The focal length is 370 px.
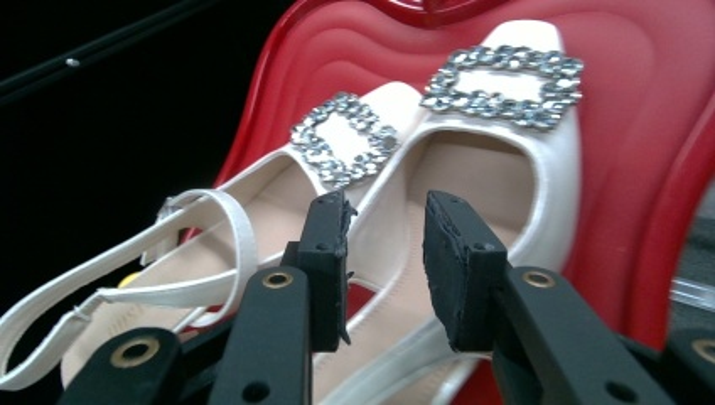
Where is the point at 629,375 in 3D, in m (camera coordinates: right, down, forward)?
(0.037, 0.024, 0.049)

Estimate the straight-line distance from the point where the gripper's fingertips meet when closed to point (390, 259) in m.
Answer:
0.066

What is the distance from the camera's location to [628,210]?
5.69 inches

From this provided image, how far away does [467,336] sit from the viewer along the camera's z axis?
0.260 feet

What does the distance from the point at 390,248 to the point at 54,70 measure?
1044mm

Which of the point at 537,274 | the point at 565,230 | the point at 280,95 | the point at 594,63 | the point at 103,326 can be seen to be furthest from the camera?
the point at 280,95

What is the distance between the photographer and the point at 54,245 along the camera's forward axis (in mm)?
986

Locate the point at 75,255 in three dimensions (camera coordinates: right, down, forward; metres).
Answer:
(-0.796, 0.151, 1.027)

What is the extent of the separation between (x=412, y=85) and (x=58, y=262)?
118.8cm

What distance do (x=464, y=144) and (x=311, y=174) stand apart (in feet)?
0.248

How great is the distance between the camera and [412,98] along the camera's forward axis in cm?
18.7

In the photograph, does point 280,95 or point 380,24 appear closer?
point 380,24

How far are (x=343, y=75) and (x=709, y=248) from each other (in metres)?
1.445

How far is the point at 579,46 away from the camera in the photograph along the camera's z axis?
172 mm

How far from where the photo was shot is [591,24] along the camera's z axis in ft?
0.563

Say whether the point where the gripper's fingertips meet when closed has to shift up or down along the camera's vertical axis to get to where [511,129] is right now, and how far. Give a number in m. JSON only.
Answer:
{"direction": "up", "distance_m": 0.035}

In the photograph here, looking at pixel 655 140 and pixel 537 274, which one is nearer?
pixel 537 274

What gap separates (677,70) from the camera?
0.150 metres

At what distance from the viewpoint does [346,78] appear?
24.8 cm

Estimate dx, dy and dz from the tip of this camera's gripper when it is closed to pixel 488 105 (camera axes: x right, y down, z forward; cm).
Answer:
(4.4, -4.5, 3.5)

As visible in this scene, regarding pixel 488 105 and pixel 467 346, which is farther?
pixel 488 105

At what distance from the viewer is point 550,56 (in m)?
0.148

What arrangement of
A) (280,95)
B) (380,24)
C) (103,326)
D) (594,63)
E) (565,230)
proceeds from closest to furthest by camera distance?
(565,230) → (594,63) → (103,326) → (380,24) → (280,95)

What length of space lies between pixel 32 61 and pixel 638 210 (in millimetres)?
1138

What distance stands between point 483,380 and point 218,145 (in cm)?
119.5

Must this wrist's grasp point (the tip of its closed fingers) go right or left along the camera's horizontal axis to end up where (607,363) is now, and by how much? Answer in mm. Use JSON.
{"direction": "right", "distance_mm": 27}

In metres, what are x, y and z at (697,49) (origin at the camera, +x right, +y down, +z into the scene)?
(0.138, -0.062, 0.149)
